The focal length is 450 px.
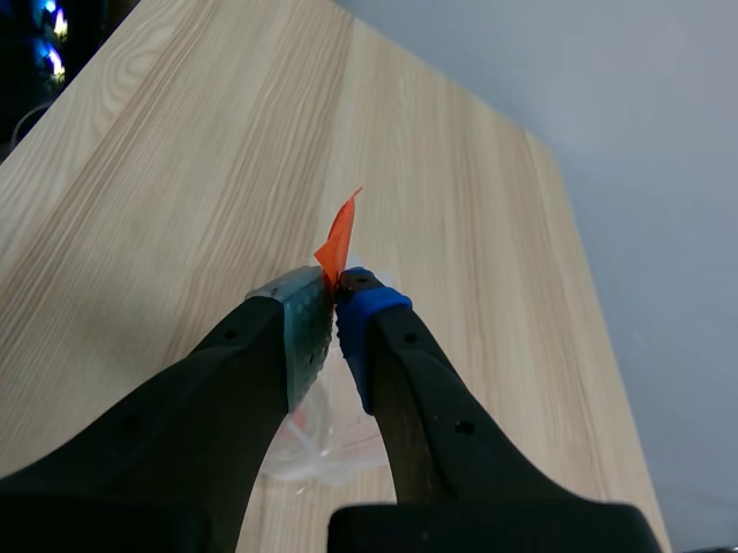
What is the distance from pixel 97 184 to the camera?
294 millimetres

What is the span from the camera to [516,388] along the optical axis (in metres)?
0.410

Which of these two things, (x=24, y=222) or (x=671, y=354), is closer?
(x=24, y=222)

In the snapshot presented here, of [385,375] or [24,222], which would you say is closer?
[385,375]

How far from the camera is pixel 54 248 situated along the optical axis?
0.851 feet

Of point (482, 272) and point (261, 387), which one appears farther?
point (482, 272)

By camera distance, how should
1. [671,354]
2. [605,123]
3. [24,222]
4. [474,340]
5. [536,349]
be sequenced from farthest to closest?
[671,354]
[605,123]
[536,349]
[474,340]
[24,222]

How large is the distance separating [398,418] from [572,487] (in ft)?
1.248

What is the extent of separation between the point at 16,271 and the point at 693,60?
2.458ft

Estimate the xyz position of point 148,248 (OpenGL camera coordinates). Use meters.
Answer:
(-0.148, 0.017, -0.290)

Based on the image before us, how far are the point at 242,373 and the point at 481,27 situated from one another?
2.442ft

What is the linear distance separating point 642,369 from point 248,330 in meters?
0.909

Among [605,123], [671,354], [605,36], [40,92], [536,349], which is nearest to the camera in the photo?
[536,349]

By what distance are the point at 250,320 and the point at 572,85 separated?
71.5cm

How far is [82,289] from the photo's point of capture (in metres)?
0.256

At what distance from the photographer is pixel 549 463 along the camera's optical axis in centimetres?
38.7

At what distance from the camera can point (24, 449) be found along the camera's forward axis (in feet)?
0.681

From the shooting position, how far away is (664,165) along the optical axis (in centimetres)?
65.1

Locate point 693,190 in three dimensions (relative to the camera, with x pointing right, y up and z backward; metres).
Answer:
(0.461, 0.121, -0.648)

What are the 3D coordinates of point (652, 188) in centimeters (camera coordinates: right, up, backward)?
(41.6, 12.9, -67.4)

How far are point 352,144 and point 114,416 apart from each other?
1.403 ft

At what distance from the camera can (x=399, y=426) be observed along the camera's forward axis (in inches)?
3.19

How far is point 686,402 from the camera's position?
0.809 meters
